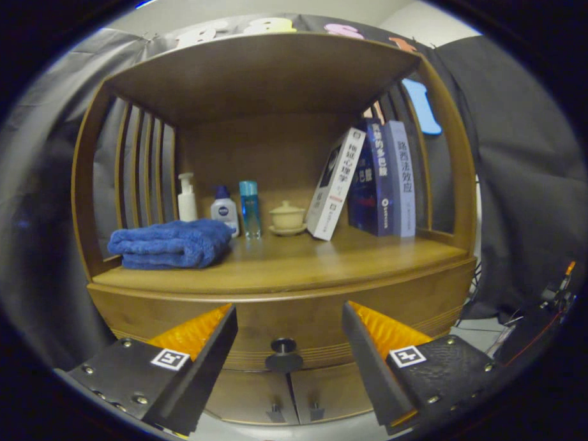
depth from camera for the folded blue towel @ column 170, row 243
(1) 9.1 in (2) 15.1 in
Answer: 1
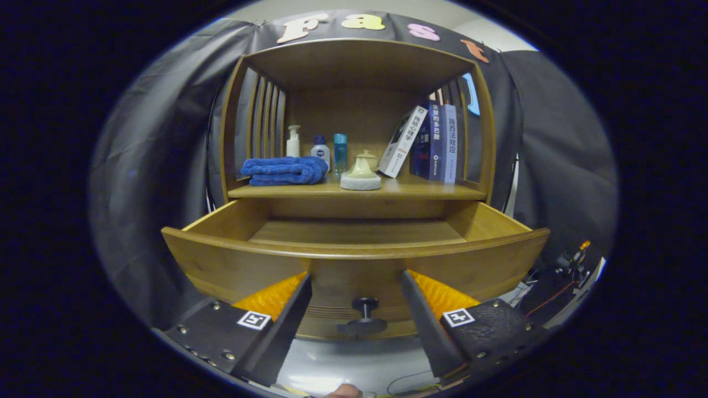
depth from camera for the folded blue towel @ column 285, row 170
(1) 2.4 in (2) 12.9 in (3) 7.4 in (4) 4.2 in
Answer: 2
